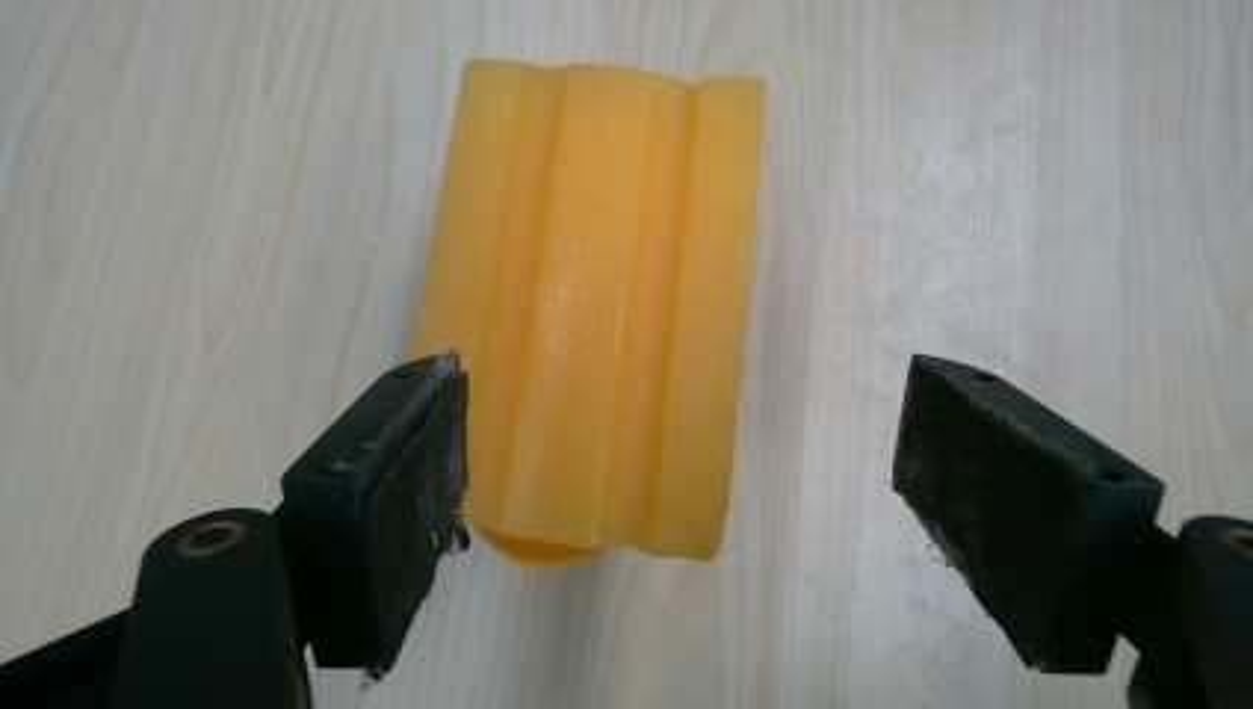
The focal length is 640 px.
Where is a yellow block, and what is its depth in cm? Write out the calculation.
Pixel: (589, 270)
Opposite edges: (559, 562), (604, 67)
Span in the image = √((604 − 559)² + (562 − 67)²) = 497 px
Physical span ≈ 11.4 cm
Depth = focal length × physical span ÷ span in the image = 640 × 11.4 ÷ 497 = 14.7 cm
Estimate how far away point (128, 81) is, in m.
0.255
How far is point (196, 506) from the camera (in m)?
0.223
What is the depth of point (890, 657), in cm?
20.1
